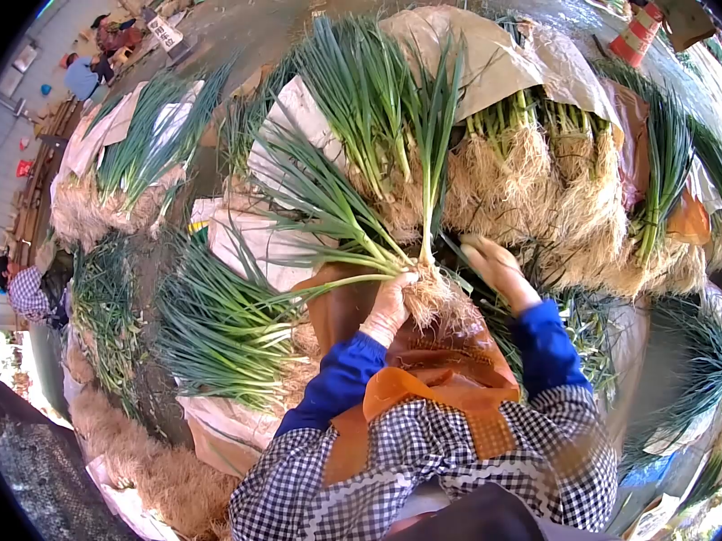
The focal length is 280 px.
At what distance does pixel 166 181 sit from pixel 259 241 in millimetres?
803

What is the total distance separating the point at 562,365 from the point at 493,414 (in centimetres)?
18.6

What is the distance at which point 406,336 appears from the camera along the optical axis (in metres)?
0.529

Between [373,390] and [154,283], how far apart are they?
1.351 metres

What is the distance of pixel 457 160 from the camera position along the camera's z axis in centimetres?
50.8

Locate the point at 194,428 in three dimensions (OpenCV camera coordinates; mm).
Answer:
(-820, 750, 995)

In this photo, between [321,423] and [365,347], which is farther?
[365,347]

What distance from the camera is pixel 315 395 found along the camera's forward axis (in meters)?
0.422

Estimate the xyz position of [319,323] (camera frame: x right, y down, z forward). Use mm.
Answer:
(-92, 115, 595)

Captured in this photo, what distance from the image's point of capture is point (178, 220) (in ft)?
3.747

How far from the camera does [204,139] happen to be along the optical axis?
1147 millimetres

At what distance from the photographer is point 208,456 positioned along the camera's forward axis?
97.1 cm

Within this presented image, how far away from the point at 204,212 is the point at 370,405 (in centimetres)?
116.3

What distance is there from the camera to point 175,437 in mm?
1052

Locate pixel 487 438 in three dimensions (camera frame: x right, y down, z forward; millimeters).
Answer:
(130, 177, 228)

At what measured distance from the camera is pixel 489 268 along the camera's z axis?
44.3 cm

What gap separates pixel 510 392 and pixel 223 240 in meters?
1.082

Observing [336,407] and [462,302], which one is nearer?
[336,407]

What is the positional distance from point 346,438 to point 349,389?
13.7cm

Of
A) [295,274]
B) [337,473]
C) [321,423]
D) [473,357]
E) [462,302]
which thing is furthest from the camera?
[295,274]

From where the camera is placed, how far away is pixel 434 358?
0.505 meters

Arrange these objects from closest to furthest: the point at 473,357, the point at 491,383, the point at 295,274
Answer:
the point at 491,383 → the point at 473,357 → the point at 295,274
